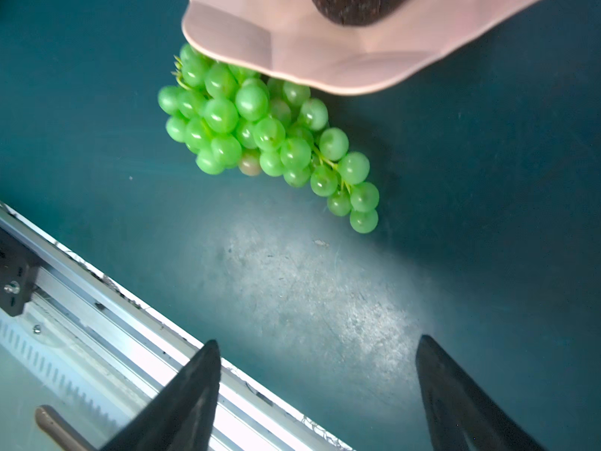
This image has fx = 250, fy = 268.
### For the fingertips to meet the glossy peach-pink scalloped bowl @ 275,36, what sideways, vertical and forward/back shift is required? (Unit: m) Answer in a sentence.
The move is 0.021 m to the left, 0.110 m up and 0.136 m forward.

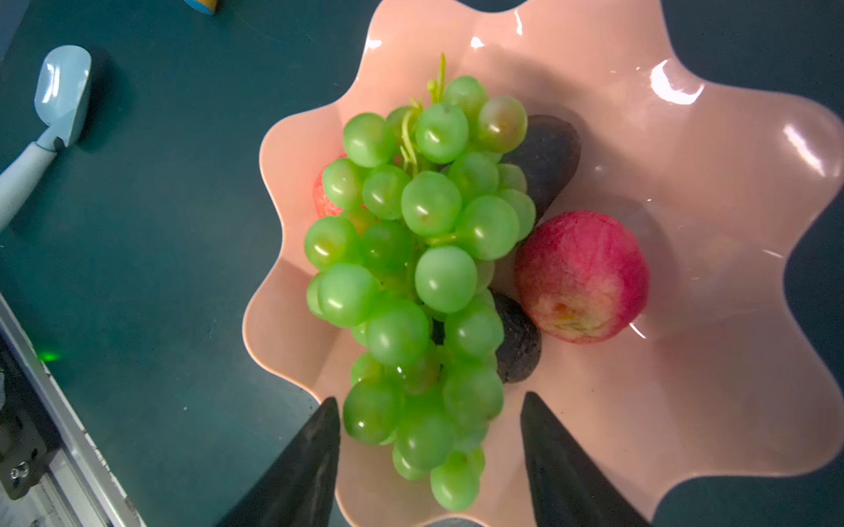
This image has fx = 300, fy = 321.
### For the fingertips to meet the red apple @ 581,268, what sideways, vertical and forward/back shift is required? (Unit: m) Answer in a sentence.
The move is 0.071 m to the right, 0.023 m up and 0.049 m forward.

